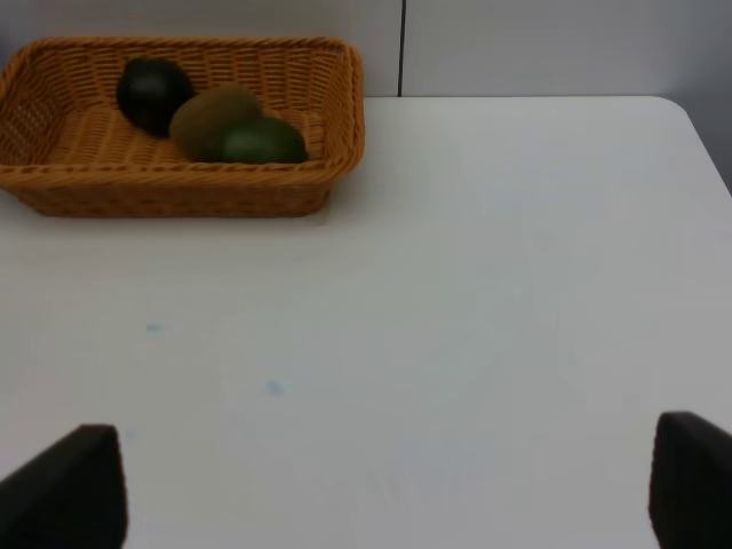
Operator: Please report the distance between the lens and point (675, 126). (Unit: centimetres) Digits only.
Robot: 65.7
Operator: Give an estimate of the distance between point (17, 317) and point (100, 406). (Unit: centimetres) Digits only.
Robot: 10.3
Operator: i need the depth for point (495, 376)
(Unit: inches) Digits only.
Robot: 18.0
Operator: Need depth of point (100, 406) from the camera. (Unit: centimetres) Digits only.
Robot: 43.7
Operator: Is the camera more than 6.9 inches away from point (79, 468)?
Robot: No
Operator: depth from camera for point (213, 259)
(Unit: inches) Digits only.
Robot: 20.7
